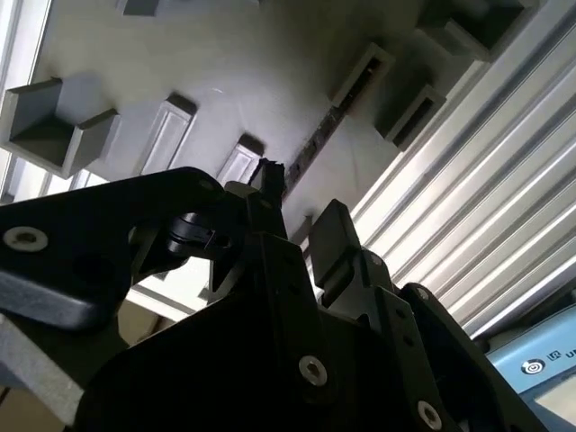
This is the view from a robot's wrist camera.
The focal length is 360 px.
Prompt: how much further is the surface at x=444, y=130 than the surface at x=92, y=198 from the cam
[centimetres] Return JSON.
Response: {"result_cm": 14.0}

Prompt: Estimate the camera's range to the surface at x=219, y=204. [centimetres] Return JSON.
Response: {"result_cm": 10.5}

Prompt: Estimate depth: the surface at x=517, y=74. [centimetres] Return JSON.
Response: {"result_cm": 20.4}

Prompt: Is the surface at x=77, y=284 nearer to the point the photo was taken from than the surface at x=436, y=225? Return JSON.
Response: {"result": true}

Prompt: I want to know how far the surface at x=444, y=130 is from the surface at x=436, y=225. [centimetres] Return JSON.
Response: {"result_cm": 7.0}

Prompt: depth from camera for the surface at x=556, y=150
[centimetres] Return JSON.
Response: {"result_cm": 22.6}

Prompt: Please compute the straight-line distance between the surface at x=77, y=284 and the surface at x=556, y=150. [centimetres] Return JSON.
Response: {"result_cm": 27.2}

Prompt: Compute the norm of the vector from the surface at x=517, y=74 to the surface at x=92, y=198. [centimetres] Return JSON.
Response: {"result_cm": 23.0}

